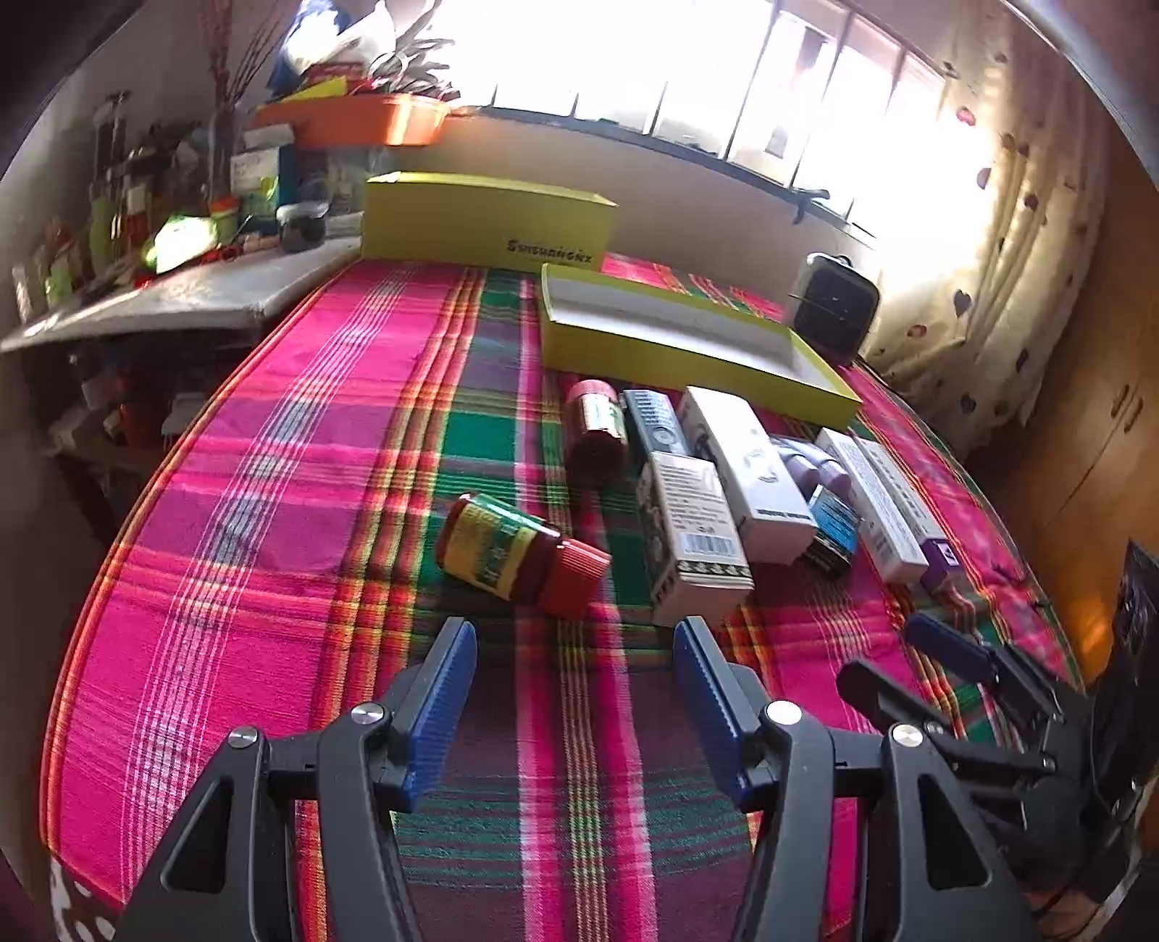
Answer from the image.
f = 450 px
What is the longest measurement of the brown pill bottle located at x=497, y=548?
57 mm
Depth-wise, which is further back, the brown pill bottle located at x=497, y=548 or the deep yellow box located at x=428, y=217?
the deep yellow box
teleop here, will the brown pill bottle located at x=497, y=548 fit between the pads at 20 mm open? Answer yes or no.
no
